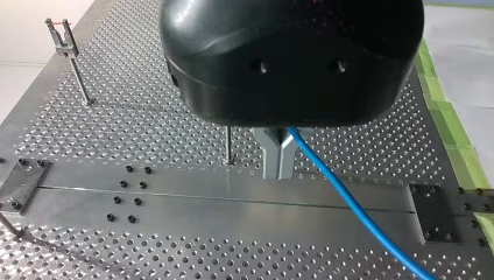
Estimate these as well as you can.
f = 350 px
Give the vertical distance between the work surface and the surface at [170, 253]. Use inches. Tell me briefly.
Its height is 0.0 in.
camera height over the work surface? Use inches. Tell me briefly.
It's 17.9 in up.
